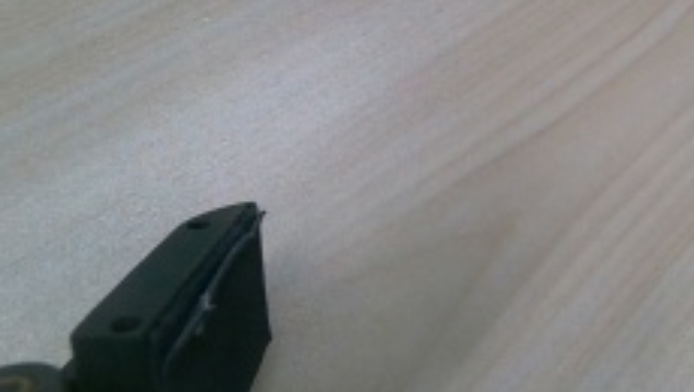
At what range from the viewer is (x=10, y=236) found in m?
0.12

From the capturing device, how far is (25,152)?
120mm

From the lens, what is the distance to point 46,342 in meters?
0.11

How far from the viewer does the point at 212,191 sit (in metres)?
0.12

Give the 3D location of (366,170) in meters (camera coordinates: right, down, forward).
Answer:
(0.004, -0.005, 0.132)

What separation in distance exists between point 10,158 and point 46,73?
0.02 m

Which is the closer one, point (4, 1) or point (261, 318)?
point (261, 318)

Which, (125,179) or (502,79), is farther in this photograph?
(502,79)

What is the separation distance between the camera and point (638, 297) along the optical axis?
0.444 ft

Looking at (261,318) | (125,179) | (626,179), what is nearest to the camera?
(261,318)

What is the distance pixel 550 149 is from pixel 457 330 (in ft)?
0.15

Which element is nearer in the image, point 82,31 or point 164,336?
point 164,336

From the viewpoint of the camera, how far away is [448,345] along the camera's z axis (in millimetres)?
124

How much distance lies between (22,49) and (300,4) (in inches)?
2.07

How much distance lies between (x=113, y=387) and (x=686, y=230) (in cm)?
12.7

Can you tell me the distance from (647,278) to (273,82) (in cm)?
9.0

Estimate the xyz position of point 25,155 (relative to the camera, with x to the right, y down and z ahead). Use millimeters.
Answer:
(-55, -7, 120)

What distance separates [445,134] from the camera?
138 millimetres

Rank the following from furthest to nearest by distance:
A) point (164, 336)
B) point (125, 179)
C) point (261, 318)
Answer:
point (125, 179) > point (261, 318) > point (164, 336)

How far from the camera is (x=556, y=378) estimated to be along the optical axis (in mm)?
127

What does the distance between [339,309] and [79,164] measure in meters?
0.05

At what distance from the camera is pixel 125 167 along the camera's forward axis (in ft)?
0.40

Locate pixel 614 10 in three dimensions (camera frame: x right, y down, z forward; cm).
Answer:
(6.7, -4.7, 15.8)
